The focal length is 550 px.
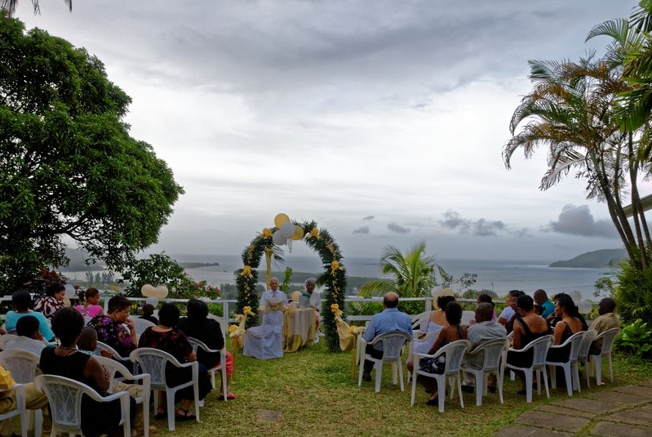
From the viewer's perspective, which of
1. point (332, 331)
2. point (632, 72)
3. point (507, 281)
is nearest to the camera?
point (632, 72)

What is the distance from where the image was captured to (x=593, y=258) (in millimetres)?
72587

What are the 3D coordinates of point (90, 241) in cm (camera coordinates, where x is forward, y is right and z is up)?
(1483, -653, -63)

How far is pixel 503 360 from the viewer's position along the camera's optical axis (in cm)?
680

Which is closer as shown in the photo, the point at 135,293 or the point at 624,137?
the point at 624,137

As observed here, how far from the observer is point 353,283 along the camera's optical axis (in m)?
12.5

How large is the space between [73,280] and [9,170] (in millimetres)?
3143

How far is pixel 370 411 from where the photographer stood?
19.9 feet

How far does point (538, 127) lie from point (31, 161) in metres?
11.7

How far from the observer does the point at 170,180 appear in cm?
1833

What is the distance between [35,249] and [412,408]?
1126 centimetres

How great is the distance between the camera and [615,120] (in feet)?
26.3

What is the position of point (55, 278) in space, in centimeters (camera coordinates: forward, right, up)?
(1267, -644, -142)

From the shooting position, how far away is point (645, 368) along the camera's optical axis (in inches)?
341

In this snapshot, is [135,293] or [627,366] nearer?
[627,366]

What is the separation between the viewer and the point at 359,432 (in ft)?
17.3

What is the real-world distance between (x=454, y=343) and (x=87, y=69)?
43.9 ft

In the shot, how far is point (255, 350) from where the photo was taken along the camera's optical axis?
9.60m

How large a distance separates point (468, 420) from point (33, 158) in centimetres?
1189

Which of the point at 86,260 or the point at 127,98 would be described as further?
the point at 127,98

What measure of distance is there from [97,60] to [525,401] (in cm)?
1766

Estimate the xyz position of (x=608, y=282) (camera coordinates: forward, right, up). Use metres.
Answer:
(11.52, 5.80, -1.32)

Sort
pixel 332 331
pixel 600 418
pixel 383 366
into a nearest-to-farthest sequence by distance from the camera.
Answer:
pixel 600 418
pixel 383 366
pixel 332 331
